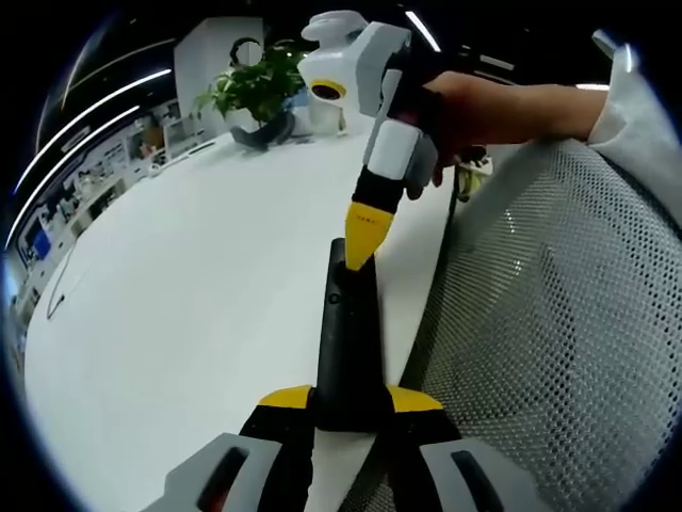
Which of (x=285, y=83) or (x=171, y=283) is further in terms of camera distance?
(x=285, y=83)

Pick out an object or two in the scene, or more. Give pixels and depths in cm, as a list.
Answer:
- long black remote (345, 331): 12.2 cm
- potted plant (261, 86): 41.4 cm
- white table (191, 277): 19.2 cm

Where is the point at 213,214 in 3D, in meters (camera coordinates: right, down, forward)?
(-0.200, -0.081, 0.276)

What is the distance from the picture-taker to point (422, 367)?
139mm

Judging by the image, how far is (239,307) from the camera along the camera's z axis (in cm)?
16.8

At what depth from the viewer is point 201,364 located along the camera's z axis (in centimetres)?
13.1

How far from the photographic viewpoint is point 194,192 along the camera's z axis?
34.5 centimetres

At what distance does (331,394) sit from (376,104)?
7.11 inches

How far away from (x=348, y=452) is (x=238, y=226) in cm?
25.8

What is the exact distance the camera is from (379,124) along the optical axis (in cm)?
10.8

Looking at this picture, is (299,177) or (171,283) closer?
(171,283)

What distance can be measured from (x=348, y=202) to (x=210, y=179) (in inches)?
13.06

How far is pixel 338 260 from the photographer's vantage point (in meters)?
0.165

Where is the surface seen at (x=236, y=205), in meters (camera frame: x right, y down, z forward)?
(-0.167, -0.095, 0.287)

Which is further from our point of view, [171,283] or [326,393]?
[171,283]

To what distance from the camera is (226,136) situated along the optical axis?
0.792 metres

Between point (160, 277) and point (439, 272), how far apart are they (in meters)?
0.306

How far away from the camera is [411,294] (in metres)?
0.172
